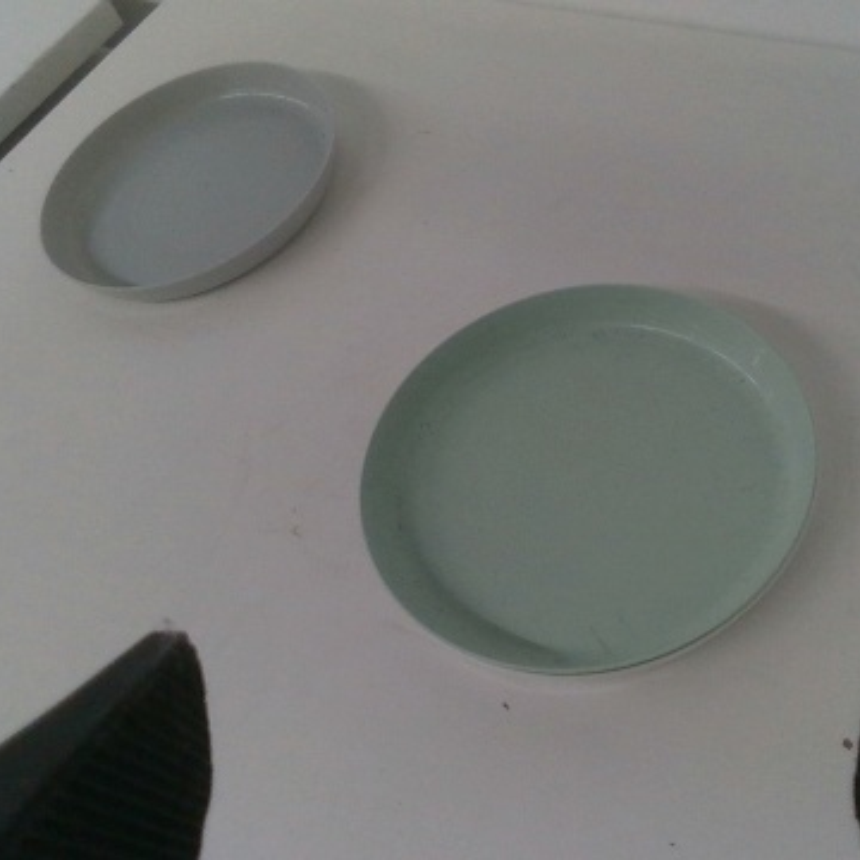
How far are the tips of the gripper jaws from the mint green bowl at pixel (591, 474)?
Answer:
~0.337 m
